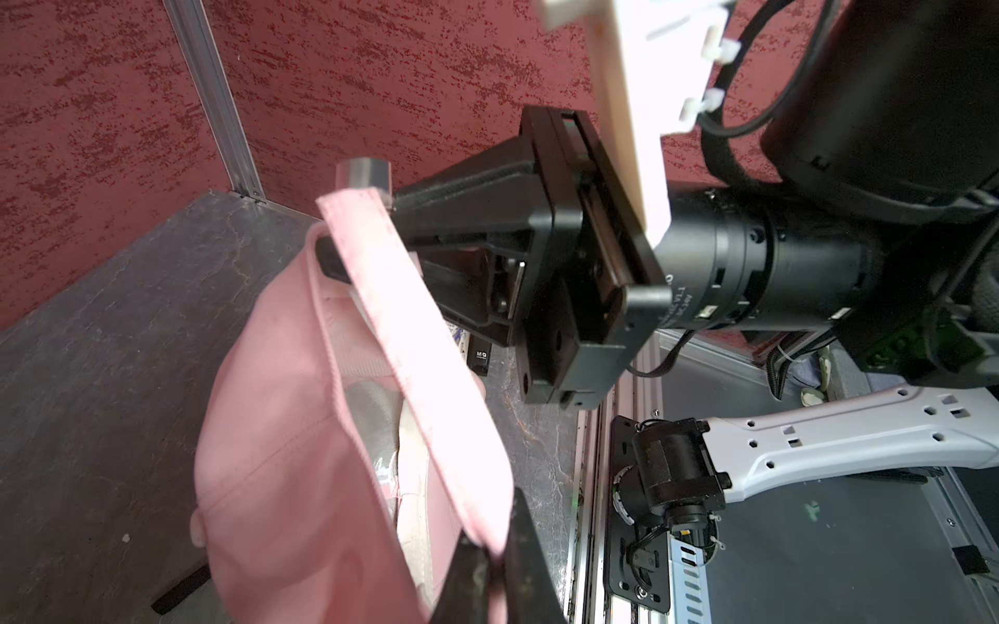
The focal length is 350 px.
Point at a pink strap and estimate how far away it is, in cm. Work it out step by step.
Pixel: (404, 315)
Endpoints: (398, 382), (459, 354)
Span in the image = sqrt((459 - 398)^2 + (382 - 354)^2) = 67 px
Actual span ≈ 1.4 cm
Distance from the camera = focal length * actual span / span in the image = 350 * 1.4 / 67 = 7.3 cm
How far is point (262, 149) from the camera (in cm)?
63.1
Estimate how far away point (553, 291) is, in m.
0.13
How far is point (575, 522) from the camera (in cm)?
41.5
